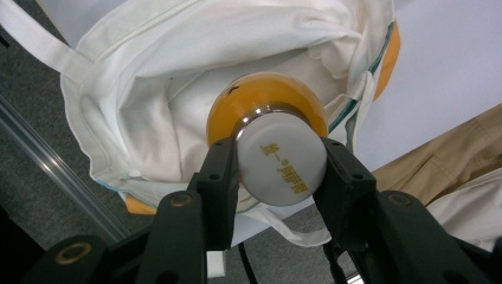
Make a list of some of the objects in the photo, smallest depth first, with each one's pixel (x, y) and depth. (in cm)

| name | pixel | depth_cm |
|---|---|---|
| white tote bag | [140, 88] | 22.5 |
| white tote bag | [472, 213] | 37.3 |

